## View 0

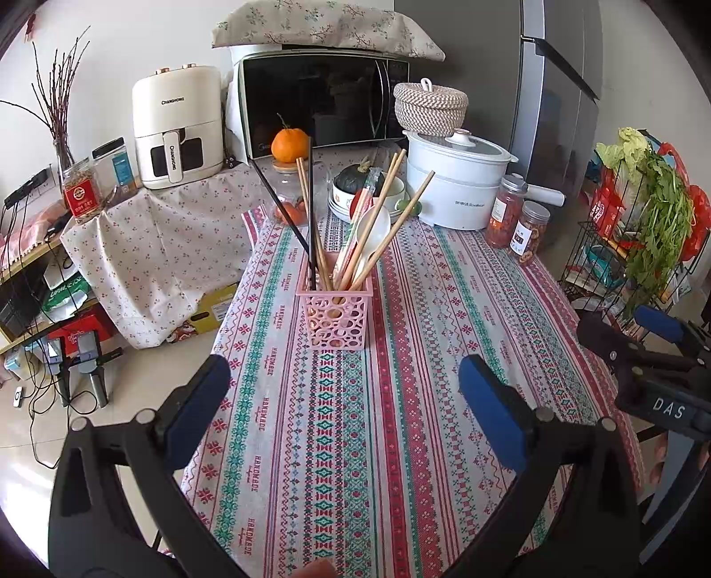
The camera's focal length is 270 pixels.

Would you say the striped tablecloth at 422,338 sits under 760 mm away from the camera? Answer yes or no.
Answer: Yes.
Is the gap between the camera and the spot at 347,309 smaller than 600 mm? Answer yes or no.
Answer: Yes.
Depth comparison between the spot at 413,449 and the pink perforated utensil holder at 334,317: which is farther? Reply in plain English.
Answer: Probably the pink perforated utensil holder at 334,317.
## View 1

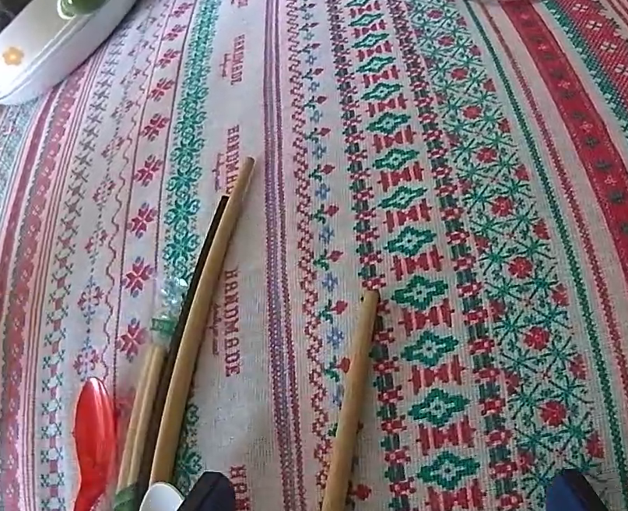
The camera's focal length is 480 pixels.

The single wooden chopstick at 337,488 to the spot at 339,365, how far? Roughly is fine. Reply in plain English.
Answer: About 36 mm, straight-line.
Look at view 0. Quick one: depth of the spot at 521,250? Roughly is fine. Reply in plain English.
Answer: That's 439 mm.
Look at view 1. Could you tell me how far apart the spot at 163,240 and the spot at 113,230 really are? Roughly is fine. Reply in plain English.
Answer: approx 37 mm
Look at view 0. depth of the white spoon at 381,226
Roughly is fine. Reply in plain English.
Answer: Maybe 285 mm.
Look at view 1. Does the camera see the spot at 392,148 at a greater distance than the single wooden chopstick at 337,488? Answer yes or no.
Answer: Yes.
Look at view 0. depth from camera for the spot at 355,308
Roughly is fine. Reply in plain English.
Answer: I'd say 283 mm.
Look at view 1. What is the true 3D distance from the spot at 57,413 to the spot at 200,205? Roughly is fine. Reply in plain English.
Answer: It comes to 112 mm.
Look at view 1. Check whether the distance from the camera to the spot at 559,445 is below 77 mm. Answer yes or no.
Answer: No.
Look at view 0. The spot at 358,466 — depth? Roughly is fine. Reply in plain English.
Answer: The camera is 219 mm from the spot at 358,466.
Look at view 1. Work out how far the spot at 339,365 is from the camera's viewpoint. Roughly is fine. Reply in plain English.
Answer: It's roughly 139 mm from the lens.
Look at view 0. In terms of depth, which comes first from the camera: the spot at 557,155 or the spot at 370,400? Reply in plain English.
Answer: The spot at 370,400, by the look of it.
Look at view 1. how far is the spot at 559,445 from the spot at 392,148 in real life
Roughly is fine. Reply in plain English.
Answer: They're about 114 mm apart.
